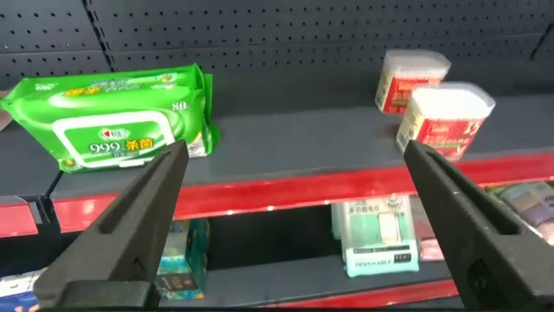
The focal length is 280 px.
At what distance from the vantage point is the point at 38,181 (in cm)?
33.3

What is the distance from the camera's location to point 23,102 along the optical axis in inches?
11.10

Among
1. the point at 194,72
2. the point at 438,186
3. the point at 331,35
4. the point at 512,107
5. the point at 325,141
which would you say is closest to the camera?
the point at 438,186

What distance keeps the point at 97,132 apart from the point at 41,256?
57.3 cm

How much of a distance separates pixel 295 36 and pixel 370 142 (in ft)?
0.89

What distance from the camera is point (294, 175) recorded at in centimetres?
34.5

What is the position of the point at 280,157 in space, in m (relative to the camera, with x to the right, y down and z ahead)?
(0.007, -0.006, 0.366)

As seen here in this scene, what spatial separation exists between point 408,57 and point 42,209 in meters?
0.52

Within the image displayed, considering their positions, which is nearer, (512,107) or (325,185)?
(325,185)

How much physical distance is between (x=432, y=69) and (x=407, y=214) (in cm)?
39.8

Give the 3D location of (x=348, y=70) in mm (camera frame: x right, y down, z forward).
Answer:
(146, -183, 565)

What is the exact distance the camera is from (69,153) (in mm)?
319

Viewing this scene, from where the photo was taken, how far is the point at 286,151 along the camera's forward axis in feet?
1.23

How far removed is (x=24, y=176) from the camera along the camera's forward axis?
339 millimetres

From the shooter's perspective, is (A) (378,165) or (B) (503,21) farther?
(B) (503,21)

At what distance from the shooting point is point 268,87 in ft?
1.65

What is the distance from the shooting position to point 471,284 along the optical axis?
8.6cm

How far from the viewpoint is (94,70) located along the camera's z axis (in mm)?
523

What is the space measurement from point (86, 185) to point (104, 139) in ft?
0.21

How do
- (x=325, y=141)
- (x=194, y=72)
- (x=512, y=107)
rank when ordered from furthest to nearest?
(x=512, y=107) → (x=325, y=141) → (x=194, y=72)

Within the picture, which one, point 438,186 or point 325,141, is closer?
point 438,186

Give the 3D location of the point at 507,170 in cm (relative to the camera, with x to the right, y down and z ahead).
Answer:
(31.2, 1.1, 37.7)

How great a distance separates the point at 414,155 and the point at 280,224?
2.149 ft
